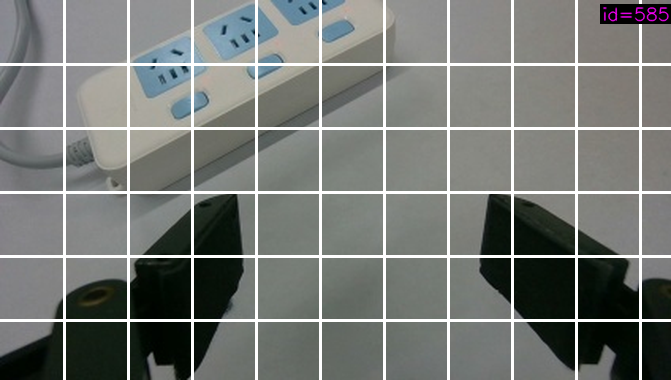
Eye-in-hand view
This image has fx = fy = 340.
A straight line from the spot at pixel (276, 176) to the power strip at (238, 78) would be 2 inches long.
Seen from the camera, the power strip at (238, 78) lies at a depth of 7 inches.
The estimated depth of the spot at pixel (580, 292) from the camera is 3 inches.
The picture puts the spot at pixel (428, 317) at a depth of 6 inches.
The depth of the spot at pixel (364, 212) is 6 inches.
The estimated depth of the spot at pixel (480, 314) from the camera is 5 inches.
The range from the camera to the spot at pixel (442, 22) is 9 inches.
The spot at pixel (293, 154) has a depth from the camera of 7 inches.
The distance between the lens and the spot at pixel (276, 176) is 7 inches.
